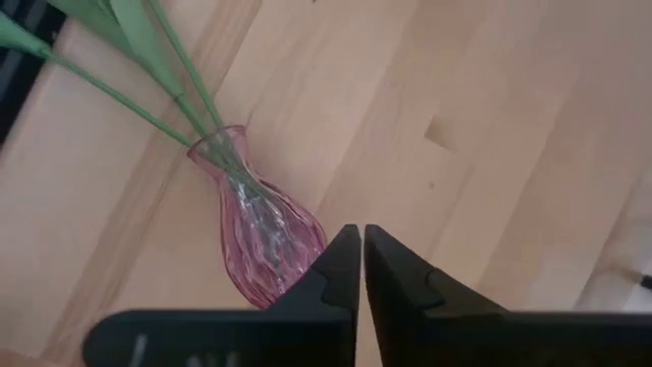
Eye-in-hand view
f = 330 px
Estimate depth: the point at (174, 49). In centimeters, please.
approx. 19.9 centimeters
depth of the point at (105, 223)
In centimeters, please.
approx. 20.2 centimeters
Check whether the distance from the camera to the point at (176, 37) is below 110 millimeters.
nope
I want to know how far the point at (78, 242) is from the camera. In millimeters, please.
approx. 200 millimeters
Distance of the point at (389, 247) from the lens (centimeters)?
approx. 8.5 centimeters
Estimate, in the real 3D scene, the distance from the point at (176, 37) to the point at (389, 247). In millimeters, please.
approx. 185 millimeters
